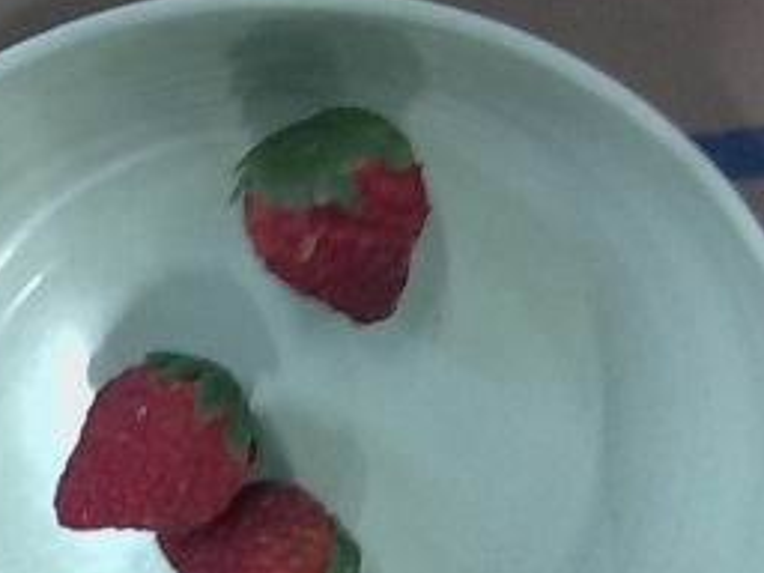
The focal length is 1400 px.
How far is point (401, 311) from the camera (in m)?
0.255
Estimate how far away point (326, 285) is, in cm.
24.3
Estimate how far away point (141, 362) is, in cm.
25.8
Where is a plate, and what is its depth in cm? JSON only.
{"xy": [568, 455], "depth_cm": 26.5}
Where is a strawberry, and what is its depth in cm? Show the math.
Pixel: (329, 189)
Edge pixels: (295, 123), (389, 312)
Size in the image = sqrt((389 - 295)^2 + (312 - 123)^2) = 211 px
True size ≈ 3.8 cm
Depth = focal length * true size / size in the image = 1400 * 3.8 / 211 = 25.2 cm
